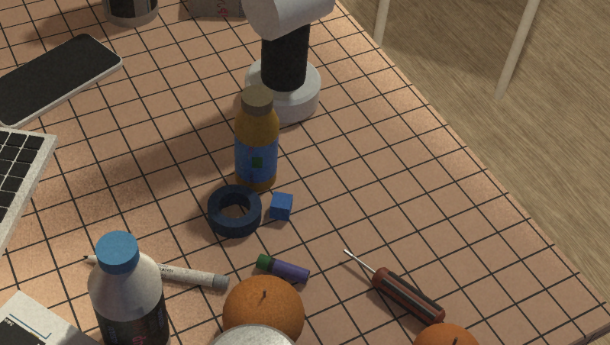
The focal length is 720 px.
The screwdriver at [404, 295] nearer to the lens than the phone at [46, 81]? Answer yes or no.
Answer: yes
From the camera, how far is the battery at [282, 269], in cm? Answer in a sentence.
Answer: The depth is 66.9 centimeters.
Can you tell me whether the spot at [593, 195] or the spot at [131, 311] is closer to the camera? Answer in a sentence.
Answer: It's the spot at [131, 311].
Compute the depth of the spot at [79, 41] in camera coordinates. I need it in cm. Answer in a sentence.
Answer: It's about 86.4 centimeters away.
